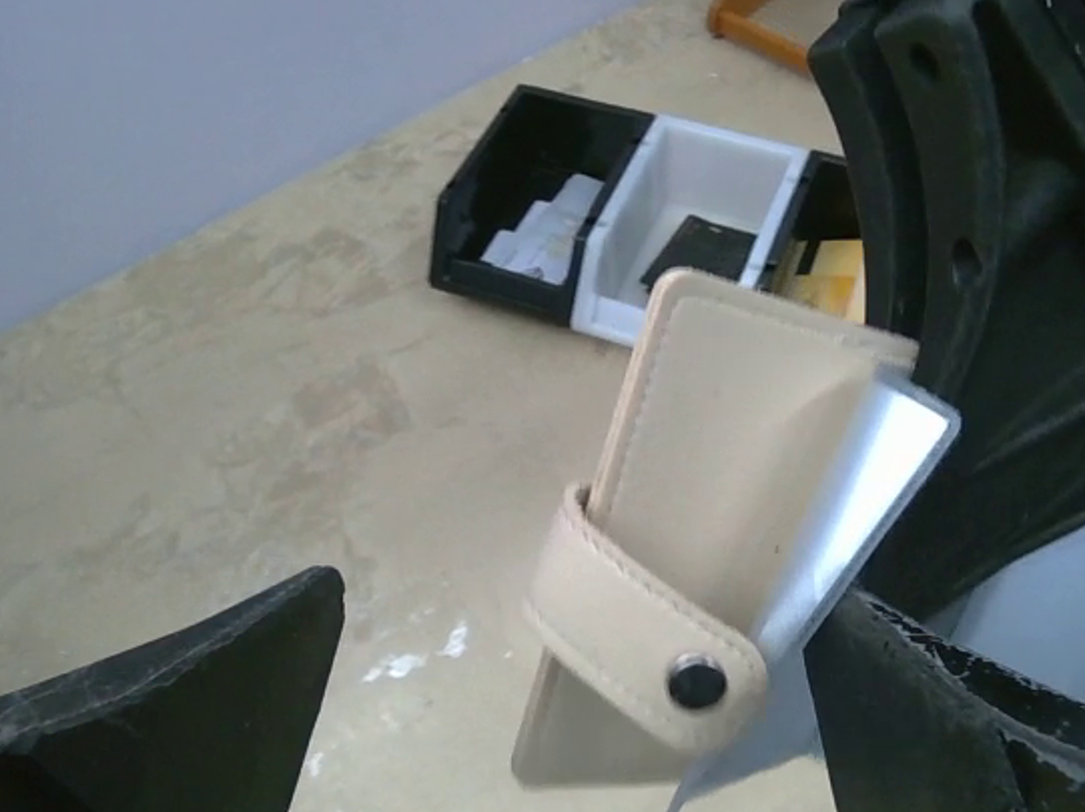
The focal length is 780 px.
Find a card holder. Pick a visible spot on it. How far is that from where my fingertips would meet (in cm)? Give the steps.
Where the fingertips would meet: pixel (572, 587), depth ≈ 14.8 cm
Card holder: pixel (747, 383), depth ≈ 13.8 cm
Forward = object depth - fingertip depth = 13.8 - 14.8 = -1.0 cm
Right of the fingertips ≈ 3.1 cm
Down from the fingertips ≈ -3.8 cm
Distance = √(forward² + right² + down²) = √((-1.0)² + 3.1² + (-3.8)²) = 5.0 cm
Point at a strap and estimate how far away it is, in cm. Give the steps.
Location: (612, 620)
Opposite edges: (544, 547), (740, 731)
Apparent span = √((740 - 544)² + (731 - 547)²) = 269 px
Real span ≈ 4.4 cm
Distance from the camera = focal length × real span / apparent span = 780 × 4.4 / 269 = 12.8 cm
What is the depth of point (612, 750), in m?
0.150
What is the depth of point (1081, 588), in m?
0.173
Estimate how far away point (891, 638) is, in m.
0.107
